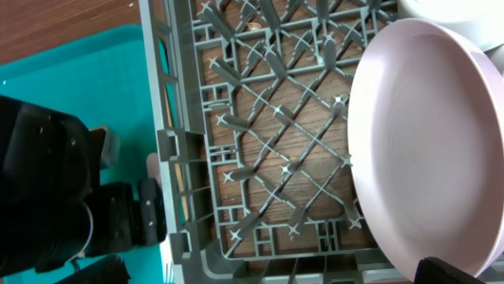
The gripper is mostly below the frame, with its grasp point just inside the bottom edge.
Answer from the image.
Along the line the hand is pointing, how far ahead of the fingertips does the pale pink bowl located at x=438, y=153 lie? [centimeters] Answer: about 12.7 cm
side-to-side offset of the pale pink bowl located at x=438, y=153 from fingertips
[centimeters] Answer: right: 11.7 cm
